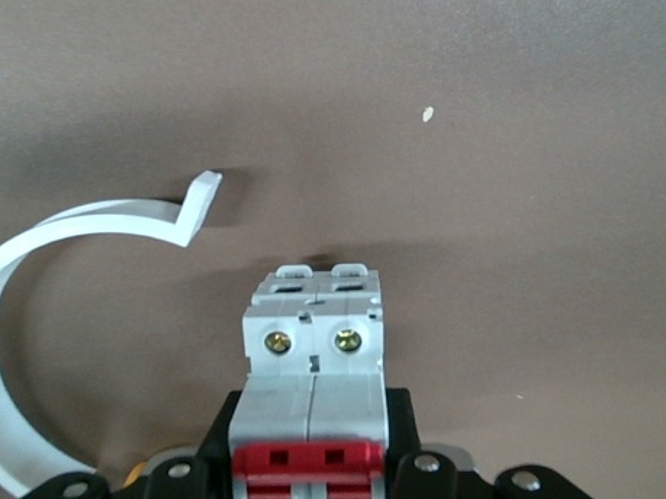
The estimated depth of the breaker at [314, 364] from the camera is 5.8 inches.
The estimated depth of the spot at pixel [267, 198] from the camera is 7.6 inches.
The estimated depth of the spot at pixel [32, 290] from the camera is 8.0 inches.
